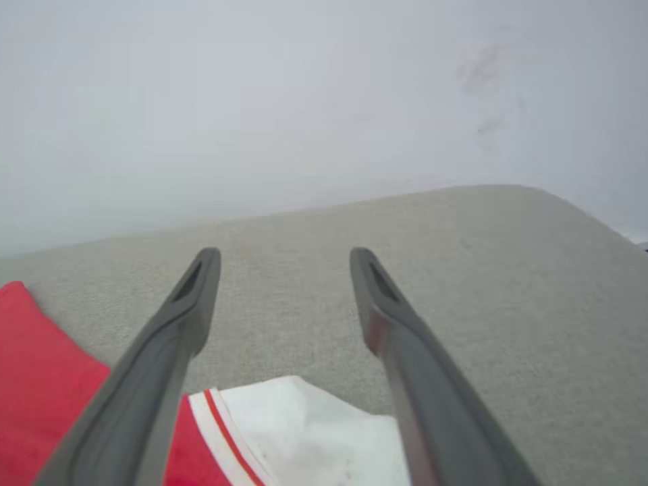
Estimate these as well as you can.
Estimate the extra distance from the camera to the spot at pixel 607,229 compared with the spot at pixel 584,405. (in mm) Format: JSON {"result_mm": 149}
Estimate the extra distance from the camera to the spot at pixel 620,466 compared with the spot at pixel 411,335. (in mm) Format: JSON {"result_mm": 100}
Estimate the extra distance from the camera to the spot at pixel 613,38 compared with the spot at pixel 30,329. (in mm) Format: JSON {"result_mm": 265}
What's the camera depth reading for the spot at pixel 15,394, in mm? Format: JSON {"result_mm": 200}
If you measured straight from the spot at pixel 607,229 to the spot at pixel 411,335 with a ruler, what would you get, in mm? Format: JSON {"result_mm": 381}
